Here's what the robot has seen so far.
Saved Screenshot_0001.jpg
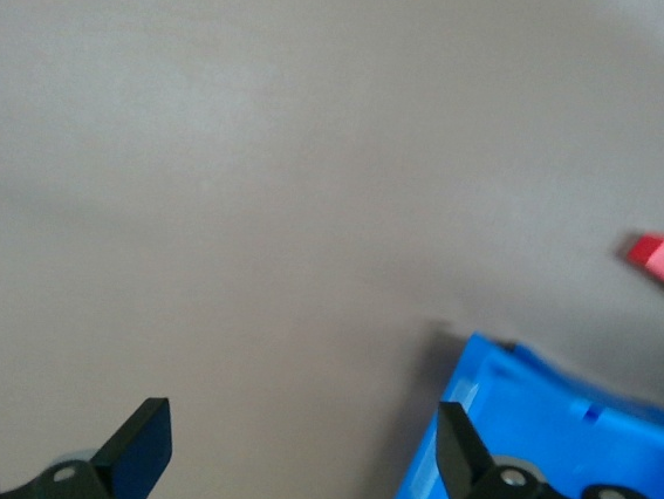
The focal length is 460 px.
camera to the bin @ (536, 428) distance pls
Looks like 530 millimetres.

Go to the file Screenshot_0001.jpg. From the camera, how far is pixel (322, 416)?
The camera is 520 millimetres from pixel (322, 416).

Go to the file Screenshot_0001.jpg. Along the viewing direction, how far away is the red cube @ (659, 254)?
It's roughly 476 millimetres from the lens.

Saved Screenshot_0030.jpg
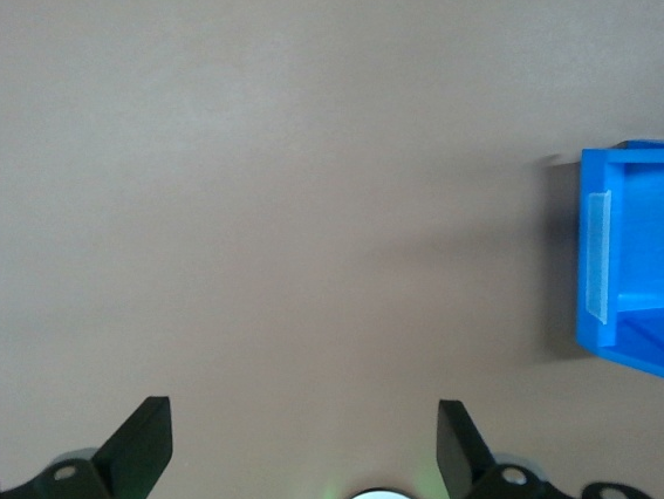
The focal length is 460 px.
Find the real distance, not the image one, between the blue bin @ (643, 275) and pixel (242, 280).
My estimate is 520 millimetres.

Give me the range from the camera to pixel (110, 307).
616 millimetres, roughly.

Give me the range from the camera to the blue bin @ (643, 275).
Estimated at 581 millimetres.

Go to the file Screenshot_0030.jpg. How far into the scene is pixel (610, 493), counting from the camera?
Close to 97 millimetres.

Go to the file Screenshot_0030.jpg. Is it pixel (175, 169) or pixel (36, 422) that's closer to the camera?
It's pixel (175, 169).

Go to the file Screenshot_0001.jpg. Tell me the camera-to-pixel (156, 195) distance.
About 483 millimetres from the camera.

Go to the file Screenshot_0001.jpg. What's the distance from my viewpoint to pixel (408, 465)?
I'd estimate 532 millimetres.

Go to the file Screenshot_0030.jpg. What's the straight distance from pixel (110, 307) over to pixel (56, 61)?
Close to 316 millimetres.

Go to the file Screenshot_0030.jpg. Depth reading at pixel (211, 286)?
It's roughly 602 millimetres from the lens.

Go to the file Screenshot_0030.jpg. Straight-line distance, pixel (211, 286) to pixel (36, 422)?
Somewhere around 355 millimetres.

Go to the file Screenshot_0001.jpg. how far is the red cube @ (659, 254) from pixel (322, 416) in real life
405 millimetres

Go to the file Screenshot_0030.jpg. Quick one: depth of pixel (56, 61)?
About 544 millimetres from the camera.

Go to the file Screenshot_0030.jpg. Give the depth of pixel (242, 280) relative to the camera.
Roughly 598 millimetres from the viewpoint.

